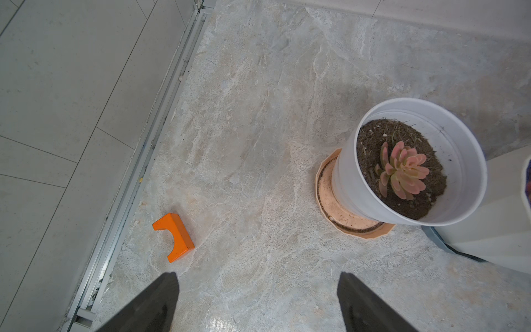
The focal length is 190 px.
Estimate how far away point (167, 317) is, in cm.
8.4
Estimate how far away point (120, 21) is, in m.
0.29
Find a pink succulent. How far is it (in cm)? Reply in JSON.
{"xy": [402, 170], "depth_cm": 20.6}
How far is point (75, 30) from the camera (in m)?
0.24
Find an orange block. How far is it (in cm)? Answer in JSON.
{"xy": [170, 223], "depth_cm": 26.6}
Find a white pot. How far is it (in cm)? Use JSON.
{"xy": [452, 141], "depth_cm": 20.8}
